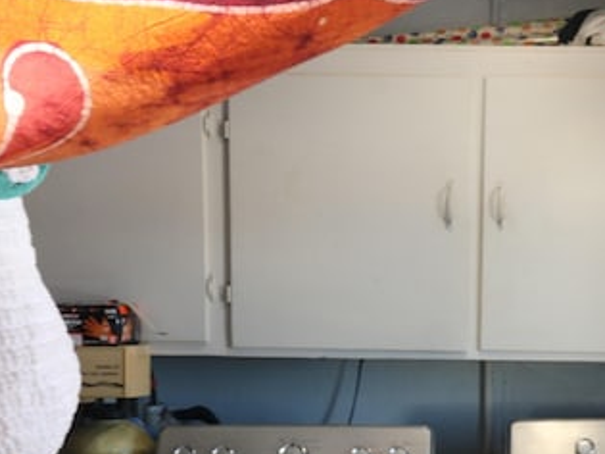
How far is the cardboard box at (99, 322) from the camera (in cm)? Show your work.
Endpoints: (66, 326), (140, 321)
Real size ≈ 17.1 cm
Size in the image = sqrt((140 - 66)^2 + (326 - 321)^2) = 74 px
Focal length ≈ 1050 px
Depth = focal length * real size / size in the image = 1050 * 17.1 / 74 = 242.6 cm
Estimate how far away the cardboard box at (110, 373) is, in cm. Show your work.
Endpoints: (80, 372), (152, 372)
Real size ≈ 16.5 cm
Size in the image = 152 - 80 = 72 px
Depth = focal length * real size / size in the image = 1050 * 16.5 / 72 = 240.6 cm
